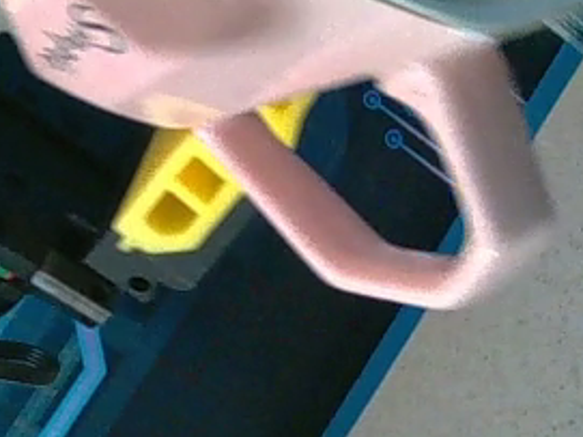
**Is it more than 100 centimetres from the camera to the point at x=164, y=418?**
No.

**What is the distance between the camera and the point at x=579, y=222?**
Roughly 65.0 centimetres.

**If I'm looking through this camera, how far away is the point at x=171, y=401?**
Roughly 75.0 centimetres.

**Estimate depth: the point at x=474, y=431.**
Roughly 59.9 centimetres.

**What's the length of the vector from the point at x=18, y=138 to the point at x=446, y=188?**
Roughly 64.8 centimetres.

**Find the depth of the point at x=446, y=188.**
Roughly 83.1 centimetres.

